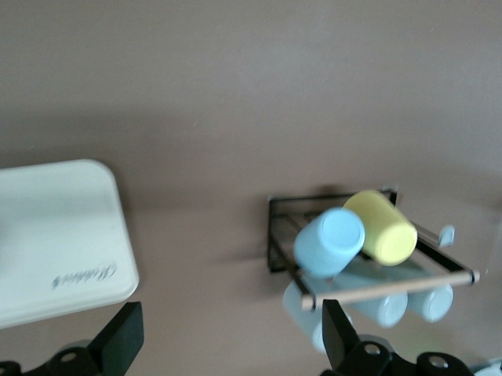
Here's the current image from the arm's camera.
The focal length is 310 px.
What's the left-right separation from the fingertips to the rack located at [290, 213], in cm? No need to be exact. From here, 7 centimeters right.
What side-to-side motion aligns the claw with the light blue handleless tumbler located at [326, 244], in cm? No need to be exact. It's 9 centimeters right.
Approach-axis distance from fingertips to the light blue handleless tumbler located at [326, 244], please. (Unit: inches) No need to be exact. The light blue handleless tumbler located at [326, 244] is 7 inches ahead.
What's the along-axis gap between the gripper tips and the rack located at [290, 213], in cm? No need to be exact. That'd be 34 centimeters.
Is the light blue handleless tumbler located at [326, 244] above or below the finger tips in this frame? The light blue handleless tumbler located at [326, 244] appears above the finger tips in the frame.
